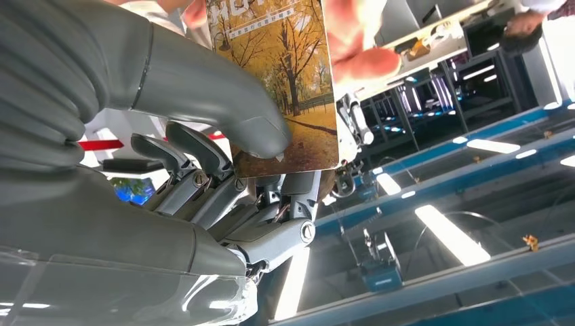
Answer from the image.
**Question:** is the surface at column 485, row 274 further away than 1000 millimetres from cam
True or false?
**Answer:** true

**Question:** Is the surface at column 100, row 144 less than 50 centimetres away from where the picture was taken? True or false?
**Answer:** false

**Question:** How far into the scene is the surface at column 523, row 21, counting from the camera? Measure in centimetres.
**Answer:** 180.6 centimetres

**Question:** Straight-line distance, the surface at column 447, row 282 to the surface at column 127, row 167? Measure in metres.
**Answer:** 2.152 metres

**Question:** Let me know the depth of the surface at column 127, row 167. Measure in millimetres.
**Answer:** 1268 millimetres

